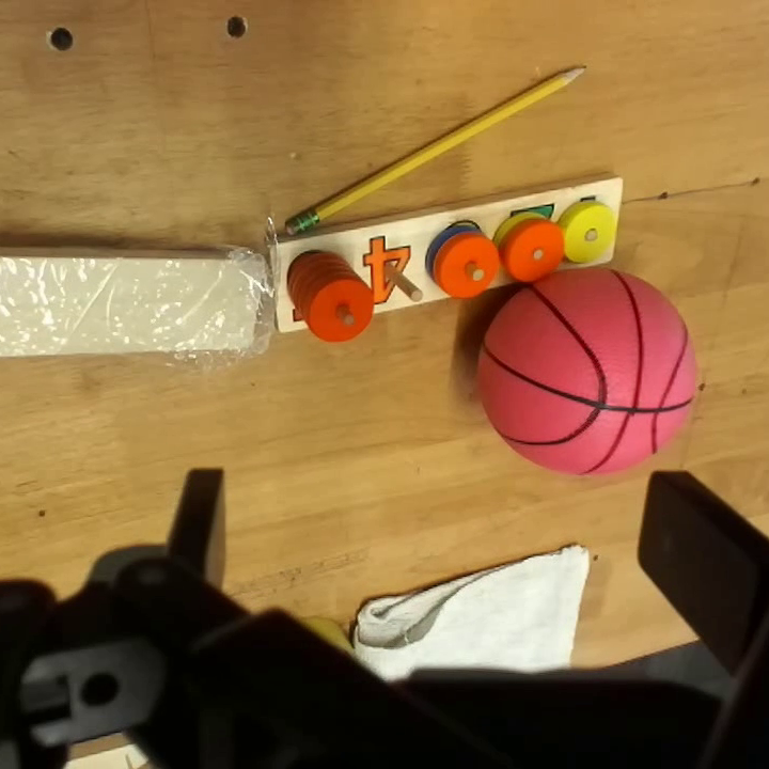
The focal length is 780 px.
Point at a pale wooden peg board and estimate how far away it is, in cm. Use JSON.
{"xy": [406, 231], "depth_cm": 43.0}
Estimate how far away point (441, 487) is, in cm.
55.2
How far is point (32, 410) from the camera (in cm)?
43.5
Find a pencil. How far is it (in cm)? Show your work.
Position in the image: (307, 220)
Endpoints: (285, 231), (585, 68)
Size in pixels = √((585 − 285)² + (231 − 68)²) = 341 px
True size ≈ 18.3 cm
Distance = focal length × true size / size in pixels = 780 × 18.3 / 341 = 41.9 cm
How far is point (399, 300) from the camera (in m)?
0.452
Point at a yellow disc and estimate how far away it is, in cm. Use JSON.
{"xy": [586, 220], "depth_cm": 45.2}
